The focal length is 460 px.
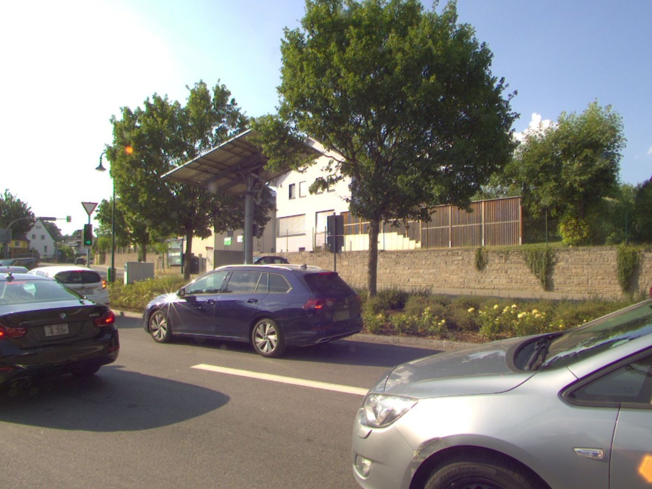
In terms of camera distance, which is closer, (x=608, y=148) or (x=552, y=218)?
(x=608, y=148)

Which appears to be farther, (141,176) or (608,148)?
(608,148)

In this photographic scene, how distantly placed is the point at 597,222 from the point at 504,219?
474cm

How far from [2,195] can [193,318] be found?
58.7m

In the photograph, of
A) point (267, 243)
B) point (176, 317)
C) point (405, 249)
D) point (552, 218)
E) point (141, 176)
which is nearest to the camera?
point (176, 317)

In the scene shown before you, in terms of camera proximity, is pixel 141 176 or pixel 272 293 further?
pixel 141 176

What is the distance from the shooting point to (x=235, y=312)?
25.3 feet

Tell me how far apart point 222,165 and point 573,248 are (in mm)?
15905

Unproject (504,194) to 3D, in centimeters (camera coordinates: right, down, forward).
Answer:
(1001, -270, 2621)

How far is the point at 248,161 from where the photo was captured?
1477 centimetres

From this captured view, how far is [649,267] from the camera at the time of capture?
1837cm

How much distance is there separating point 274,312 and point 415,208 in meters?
6.21

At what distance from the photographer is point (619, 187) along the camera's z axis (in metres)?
20.1

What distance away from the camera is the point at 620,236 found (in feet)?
66.3

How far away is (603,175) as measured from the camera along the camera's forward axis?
2111 centimetres

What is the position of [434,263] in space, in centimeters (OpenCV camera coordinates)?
(599, 103, 2559)

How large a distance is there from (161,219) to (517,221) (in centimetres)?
1781

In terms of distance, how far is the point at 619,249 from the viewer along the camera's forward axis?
1911cm

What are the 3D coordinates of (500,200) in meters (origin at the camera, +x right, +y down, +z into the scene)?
(9.50, -2.28, 25.37)

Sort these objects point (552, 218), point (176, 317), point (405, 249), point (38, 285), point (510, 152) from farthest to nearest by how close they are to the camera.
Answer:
point (405, 249) > point (552, 218) > point (510, 152) > point (176, 317) > point (38, 285)

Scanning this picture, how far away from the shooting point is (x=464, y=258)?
24.3 metres

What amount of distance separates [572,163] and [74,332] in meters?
20.0

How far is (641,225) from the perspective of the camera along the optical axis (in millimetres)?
19750
